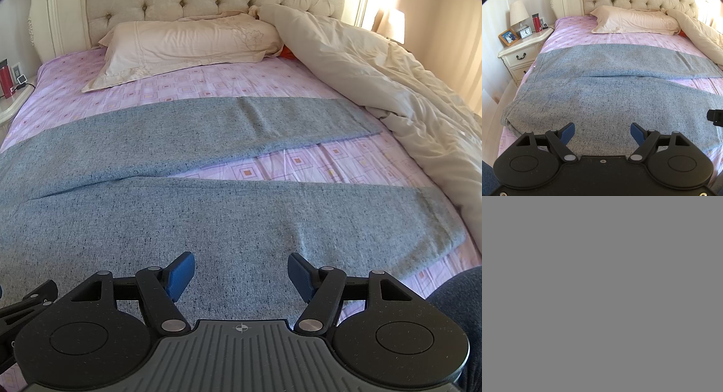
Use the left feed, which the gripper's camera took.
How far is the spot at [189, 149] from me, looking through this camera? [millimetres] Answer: 323 millimetres
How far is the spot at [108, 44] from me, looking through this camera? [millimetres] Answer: 645 millimetres
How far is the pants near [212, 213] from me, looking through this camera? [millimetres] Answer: 257 millimetres
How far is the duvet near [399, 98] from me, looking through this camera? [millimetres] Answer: 423 millimetres
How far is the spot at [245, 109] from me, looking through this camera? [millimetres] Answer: 408 millimetres
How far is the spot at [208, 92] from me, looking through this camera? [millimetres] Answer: 455 millimetres
